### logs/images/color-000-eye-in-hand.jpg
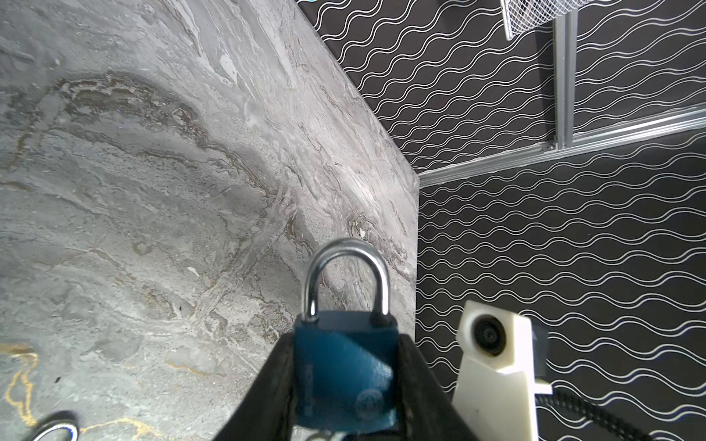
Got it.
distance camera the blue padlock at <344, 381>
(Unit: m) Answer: 0.077 m
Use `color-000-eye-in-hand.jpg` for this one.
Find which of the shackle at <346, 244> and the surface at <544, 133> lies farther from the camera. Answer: The surface at <544, 133>
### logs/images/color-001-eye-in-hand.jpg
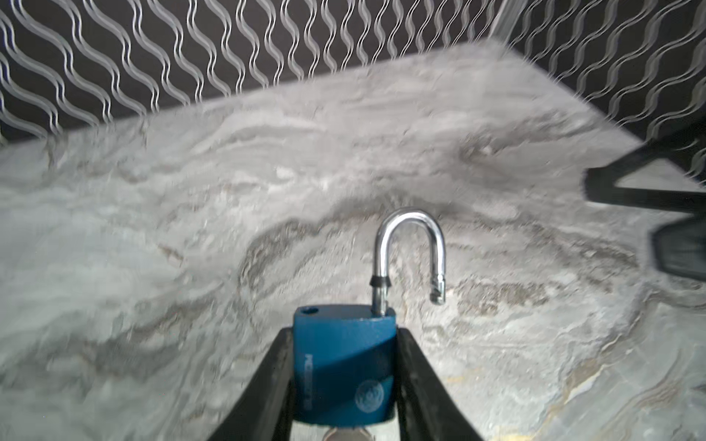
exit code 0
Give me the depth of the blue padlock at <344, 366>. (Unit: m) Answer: 0.085 m
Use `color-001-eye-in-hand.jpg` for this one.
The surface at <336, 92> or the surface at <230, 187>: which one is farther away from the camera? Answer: The surface at <336, 92>
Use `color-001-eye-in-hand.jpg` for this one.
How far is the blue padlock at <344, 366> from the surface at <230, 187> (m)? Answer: 0.357 m
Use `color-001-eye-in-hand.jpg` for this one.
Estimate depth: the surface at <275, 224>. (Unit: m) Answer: 0.352 m
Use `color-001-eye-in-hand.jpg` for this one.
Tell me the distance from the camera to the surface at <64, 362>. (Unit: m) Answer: 0.260 m
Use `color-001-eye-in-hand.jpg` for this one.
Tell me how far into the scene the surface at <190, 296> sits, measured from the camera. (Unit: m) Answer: 0.299 m
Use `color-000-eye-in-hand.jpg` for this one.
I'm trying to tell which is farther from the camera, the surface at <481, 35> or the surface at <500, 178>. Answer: The surface at <500, 178>
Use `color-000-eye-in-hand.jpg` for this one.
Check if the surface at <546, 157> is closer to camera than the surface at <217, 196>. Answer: Nope
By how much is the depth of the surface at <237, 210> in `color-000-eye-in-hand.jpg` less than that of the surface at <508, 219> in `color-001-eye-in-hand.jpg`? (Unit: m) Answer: 0.059 m
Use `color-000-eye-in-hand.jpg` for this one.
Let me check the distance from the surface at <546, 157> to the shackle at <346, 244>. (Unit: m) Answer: 0.823 m
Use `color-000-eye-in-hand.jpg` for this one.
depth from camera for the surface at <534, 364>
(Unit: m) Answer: 0.137 m
